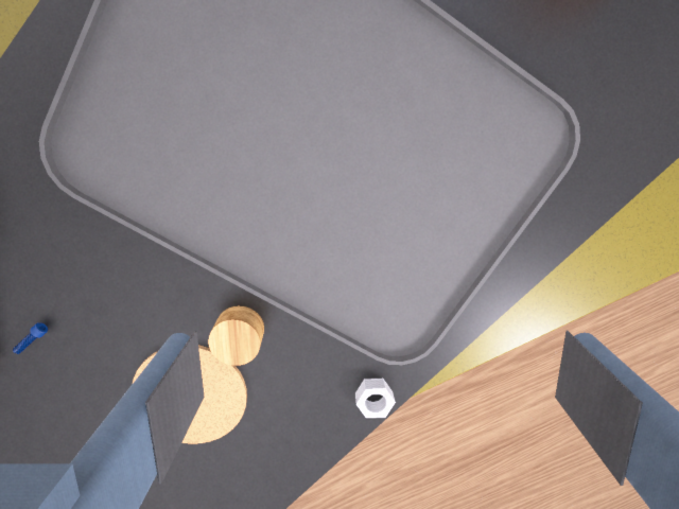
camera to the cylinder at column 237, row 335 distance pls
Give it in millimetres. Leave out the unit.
302
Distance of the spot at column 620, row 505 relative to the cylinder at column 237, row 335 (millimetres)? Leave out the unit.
1399
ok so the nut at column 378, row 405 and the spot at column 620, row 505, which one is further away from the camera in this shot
spot at column 620, row 505
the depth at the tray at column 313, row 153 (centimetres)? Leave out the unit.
28.7
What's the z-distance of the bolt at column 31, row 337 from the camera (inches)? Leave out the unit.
12.3
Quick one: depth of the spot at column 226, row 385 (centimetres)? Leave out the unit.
33.5
